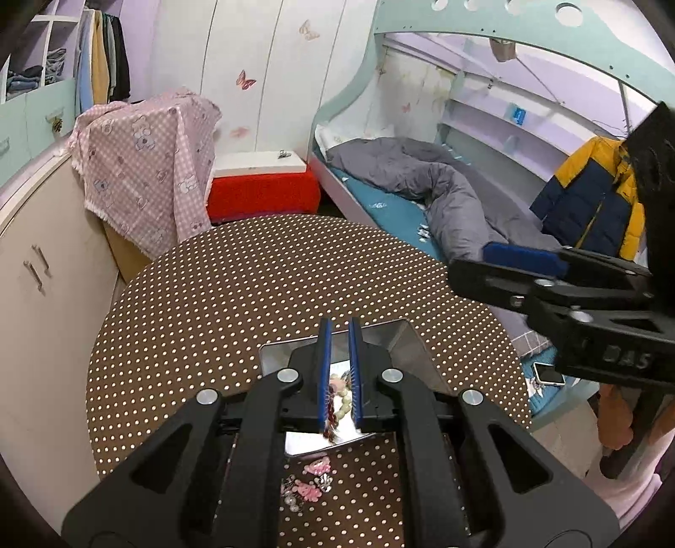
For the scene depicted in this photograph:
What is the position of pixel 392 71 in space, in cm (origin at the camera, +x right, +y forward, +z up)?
(38.1, 148.5, 136.3)

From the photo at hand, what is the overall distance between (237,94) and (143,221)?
3.200 ft

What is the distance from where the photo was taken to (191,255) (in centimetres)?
33.6

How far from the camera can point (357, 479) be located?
16.9cm

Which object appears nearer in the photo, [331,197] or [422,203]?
[422,203]

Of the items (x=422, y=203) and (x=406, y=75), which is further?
(x=406, y=75)

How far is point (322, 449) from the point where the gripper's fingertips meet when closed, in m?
0.092

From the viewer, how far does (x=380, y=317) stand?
325 mm

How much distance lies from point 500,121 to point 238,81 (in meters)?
1.773

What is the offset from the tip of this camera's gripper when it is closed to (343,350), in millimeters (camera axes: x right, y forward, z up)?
(5, 112, -53)

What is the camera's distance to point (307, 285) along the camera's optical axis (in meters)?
0.341

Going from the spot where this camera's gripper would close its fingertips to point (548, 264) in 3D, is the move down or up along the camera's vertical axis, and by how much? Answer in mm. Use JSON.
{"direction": "up", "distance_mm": 32}

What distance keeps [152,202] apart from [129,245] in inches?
10.76

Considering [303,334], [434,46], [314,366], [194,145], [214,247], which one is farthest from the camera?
[434,46]

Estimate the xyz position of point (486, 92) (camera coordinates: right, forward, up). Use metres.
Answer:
(1.146, 1.467, 1.309)

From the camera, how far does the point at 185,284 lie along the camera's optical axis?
0.969 ft

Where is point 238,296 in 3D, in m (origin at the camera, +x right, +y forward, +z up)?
(-0.125, 0.303, -0.045)

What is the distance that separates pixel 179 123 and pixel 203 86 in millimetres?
745

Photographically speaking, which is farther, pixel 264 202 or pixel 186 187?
pixel 264 202

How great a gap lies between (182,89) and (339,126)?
3.550ft

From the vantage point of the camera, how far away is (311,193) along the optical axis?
5.150 ft

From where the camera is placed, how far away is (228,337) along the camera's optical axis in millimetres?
258

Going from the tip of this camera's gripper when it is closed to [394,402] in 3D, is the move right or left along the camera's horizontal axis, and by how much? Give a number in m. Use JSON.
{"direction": "right", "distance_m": 0.017}

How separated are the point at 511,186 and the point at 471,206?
36.98 inches

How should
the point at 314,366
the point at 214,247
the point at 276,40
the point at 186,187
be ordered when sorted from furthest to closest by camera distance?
the point at 276,40
the point at 186,187
the point at 214,247
the point at 314,366

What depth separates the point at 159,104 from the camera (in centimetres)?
71.6

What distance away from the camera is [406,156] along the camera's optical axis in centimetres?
145.8
